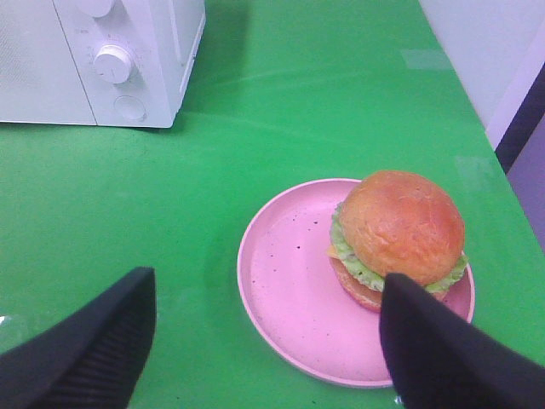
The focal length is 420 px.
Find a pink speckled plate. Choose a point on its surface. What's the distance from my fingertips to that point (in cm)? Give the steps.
Where the fingertips would meet: pixel (274, 299), depth ≈ 12.0 cm
Pink speckled plate: pixel (285, 285), depth ≈ 40.1 cm
Ahead = object depth - fingertip depth = 40.1 - 12.0 = 28.1 cm
Right of the fingertips ≈ 1.1 cm
Down from the fingertips ≈ 6.1 cm
Distance = √(ahead² + right² + down²) = √(28.1² + 1.1² + 6.1²) = 28.8 cm
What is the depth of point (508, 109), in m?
0.541
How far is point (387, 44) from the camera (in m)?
0.689
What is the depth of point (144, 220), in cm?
45.3
